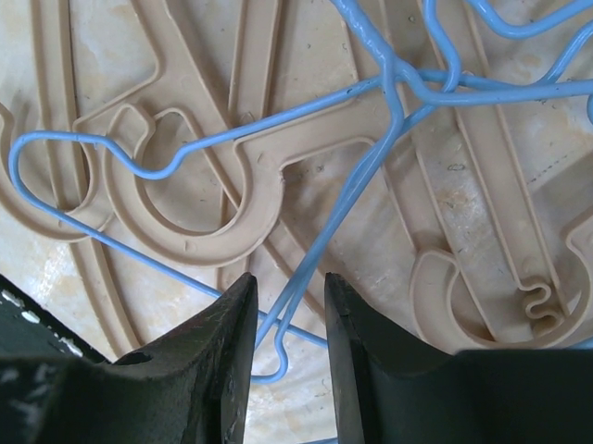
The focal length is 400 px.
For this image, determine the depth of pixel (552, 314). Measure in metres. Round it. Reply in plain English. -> Somewhere near 0.17 metres.
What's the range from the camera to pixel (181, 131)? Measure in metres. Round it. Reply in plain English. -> About 0.19 metres.
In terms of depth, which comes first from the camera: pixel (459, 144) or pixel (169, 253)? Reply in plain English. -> Going with pixel (459, 144).
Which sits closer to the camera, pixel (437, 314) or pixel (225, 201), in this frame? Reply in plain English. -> Pixel (437, 314) is closer to the camera.
